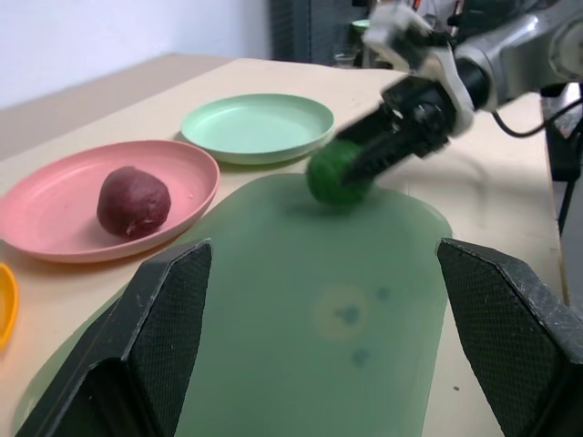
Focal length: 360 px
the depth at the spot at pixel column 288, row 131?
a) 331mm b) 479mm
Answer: b
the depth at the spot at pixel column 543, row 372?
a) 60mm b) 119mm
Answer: a
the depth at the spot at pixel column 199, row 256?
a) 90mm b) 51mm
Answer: a
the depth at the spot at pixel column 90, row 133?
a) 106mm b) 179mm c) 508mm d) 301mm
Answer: c
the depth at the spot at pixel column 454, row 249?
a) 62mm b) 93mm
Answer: b
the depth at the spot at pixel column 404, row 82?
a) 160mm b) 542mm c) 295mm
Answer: c
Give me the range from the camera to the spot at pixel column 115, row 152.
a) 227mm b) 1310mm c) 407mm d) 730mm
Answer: c
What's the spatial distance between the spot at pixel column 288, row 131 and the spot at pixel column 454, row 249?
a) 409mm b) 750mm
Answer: a
